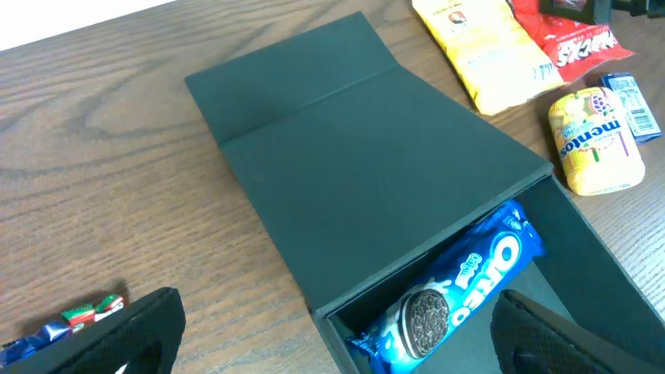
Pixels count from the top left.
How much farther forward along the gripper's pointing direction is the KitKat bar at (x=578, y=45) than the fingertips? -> Approx. 33.3 centimetres.
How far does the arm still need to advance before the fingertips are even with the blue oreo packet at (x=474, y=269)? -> Approx. 13.2 centimetres.
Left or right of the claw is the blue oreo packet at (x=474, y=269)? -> Right.
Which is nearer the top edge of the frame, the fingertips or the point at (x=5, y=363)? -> The fingertips.
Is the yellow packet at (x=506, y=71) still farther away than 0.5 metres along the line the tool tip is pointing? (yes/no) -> No.
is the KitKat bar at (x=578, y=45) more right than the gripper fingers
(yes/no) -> Yes.
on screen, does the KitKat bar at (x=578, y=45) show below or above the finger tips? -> Above.
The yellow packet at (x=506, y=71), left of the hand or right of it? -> Right.
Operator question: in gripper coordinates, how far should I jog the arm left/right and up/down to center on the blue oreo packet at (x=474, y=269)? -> Right: 10.7 centimetres; down: 9.7 centimetres.
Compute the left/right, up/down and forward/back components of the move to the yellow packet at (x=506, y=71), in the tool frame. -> Right: 17.1 centimetres; up: 2.9 centimetres; forward: 28.1 centimetres.
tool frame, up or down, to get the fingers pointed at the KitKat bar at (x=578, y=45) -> Up.
